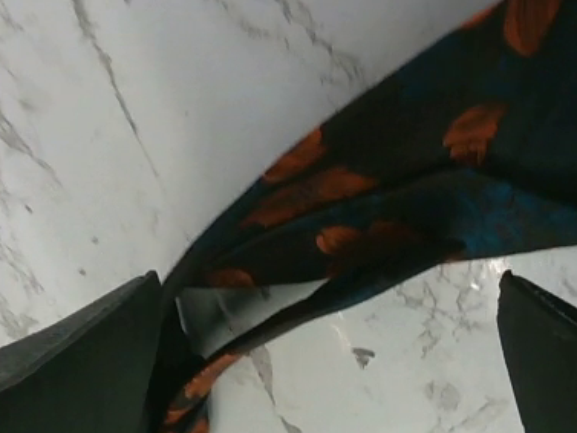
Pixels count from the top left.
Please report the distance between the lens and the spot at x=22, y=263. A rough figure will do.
305 millimetres
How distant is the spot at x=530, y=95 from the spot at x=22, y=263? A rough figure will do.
253 millimetres
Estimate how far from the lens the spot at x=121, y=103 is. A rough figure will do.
227 millimetres
